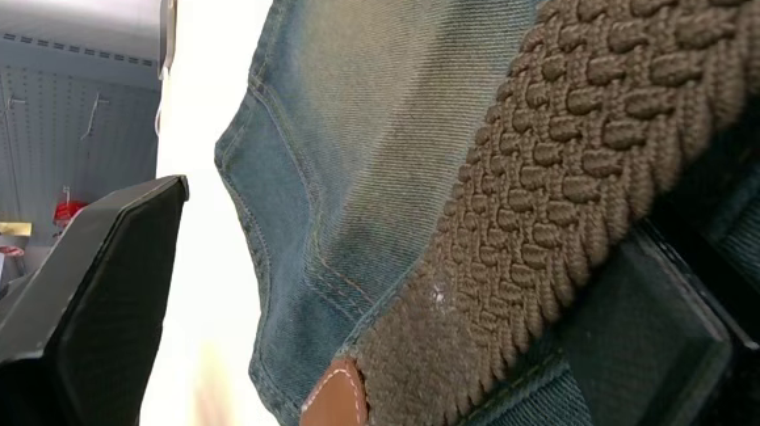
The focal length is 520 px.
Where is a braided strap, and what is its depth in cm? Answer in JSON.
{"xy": [635, 63], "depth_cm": 6.4}
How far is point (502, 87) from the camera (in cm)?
8.2
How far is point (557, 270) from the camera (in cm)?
7.1
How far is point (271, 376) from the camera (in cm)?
20.0
